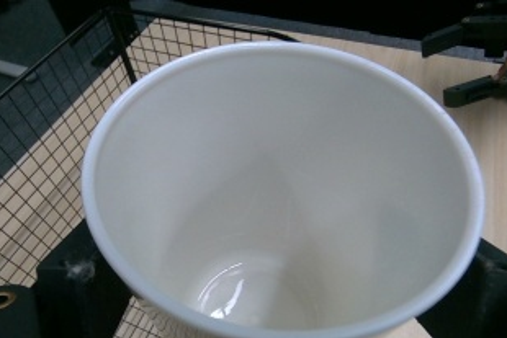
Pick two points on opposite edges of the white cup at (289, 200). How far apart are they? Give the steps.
True span ≈ 6.1 cm
Edges: (140, 80), (425, 310)
Span in the image = √((425 − 140)² + (310 − 80)²) = 366 px
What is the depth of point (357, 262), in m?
0.095
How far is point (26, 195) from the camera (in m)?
0.384
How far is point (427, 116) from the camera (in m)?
0.064
